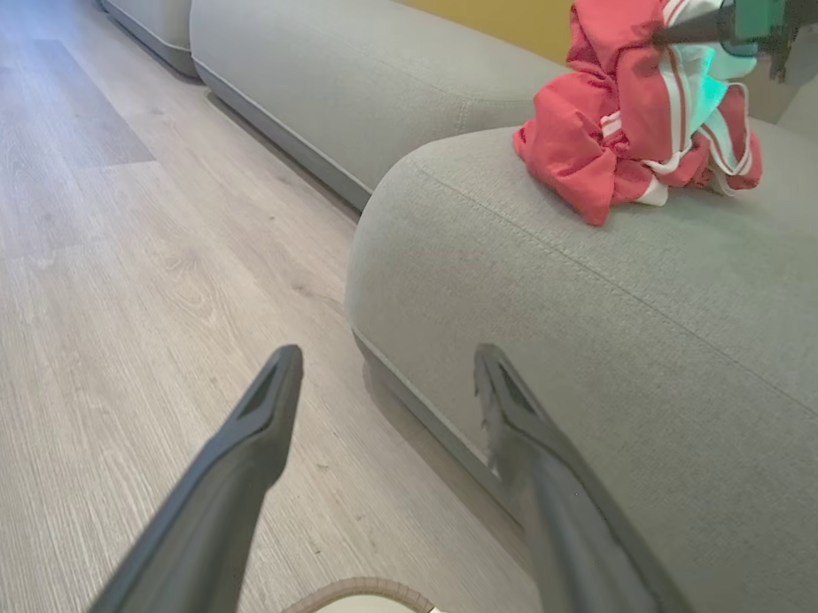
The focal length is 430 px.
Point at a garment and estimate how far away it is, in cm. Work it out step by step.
Pixel: (636, 131)
Endpoints: (534, 117), (746, 100)
Apparent size = √((746 - 534)² + (117 - 100)²) = 213 px
Real size ≈ 18.4 cm
Distance from the camera = focal length · real size / apparent size = 430 · 18.4 / 213 = 37.1 cm
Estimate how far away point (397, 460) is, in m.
0.56
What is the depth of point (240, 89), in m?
1.19
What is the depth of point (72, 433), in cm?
50.1
